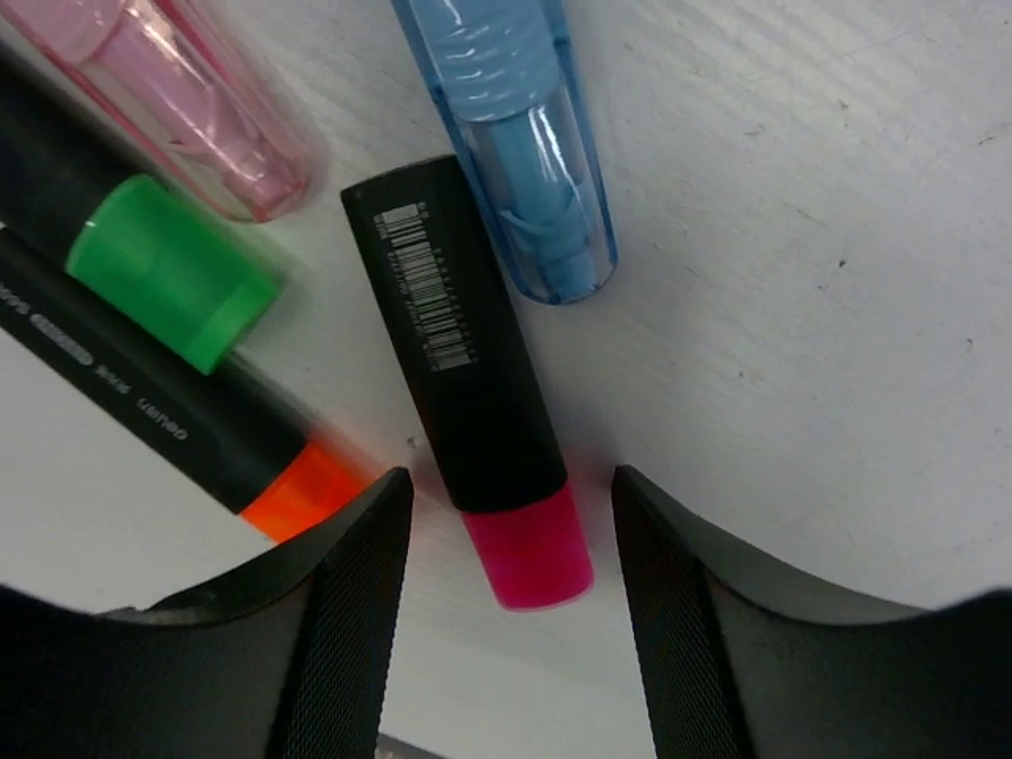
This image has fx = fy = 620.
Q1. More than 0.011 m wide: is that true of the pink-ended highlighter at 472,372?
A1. yep

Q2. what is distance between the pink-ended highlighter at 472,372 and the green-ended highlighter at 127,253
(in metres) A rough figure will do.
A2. 0.07 m

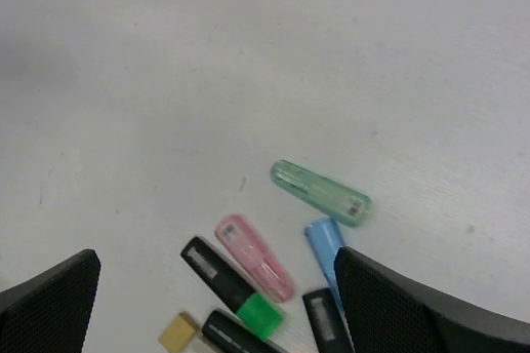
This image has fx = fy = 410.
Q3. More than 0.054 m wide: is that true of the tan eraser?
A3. nope

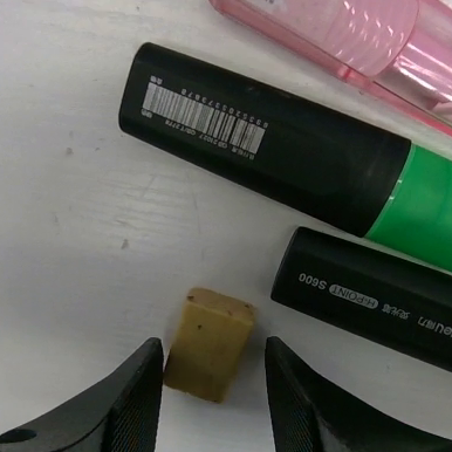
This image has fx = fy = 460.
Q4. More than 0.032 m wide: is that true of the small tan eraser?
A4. nope

